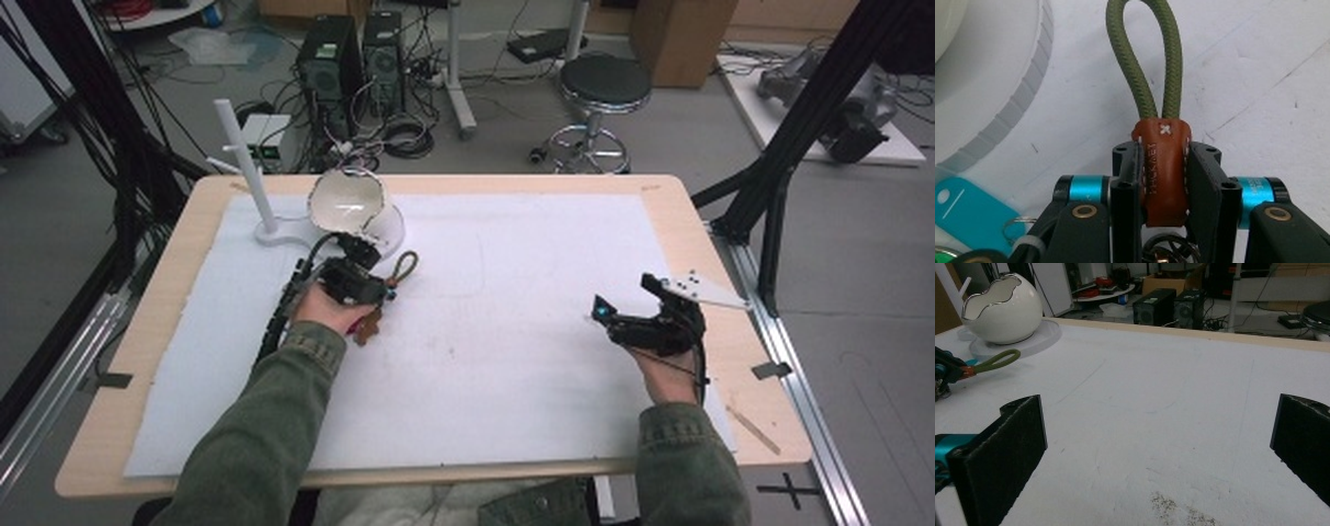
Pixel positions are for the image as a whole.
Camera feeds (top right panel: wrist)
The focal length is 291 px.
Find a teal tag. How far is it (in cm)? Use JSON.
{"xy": [967, 209], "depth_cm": 12.4}
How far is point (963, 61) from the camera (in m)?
0.133
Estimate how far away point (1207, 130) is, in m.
0.137
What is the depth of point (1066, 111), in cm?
14.0
